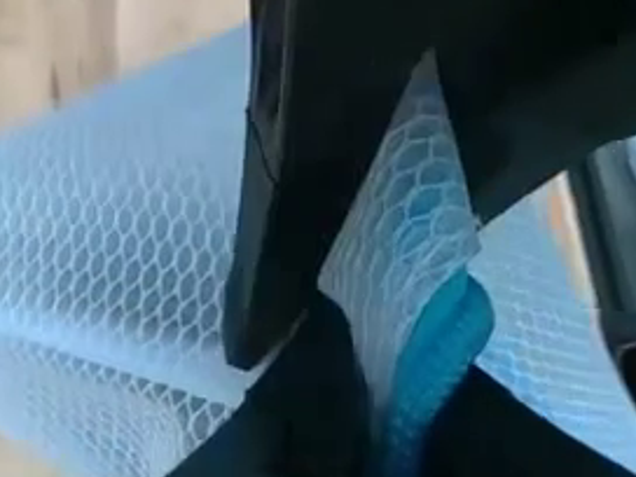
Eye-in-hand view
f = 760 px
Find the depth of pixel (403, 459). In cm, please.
7.8

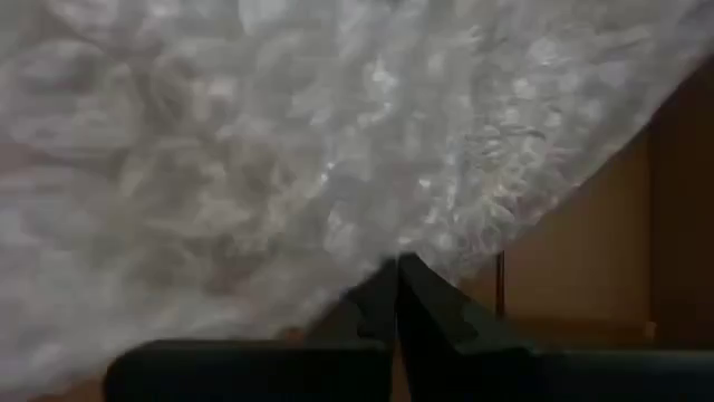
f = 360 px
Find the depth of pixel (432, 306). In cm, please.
7.1

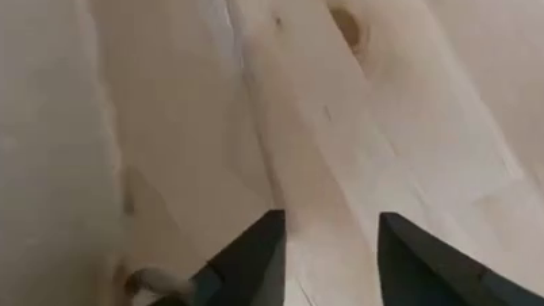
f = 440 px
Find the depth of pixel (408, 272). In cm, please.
8.1

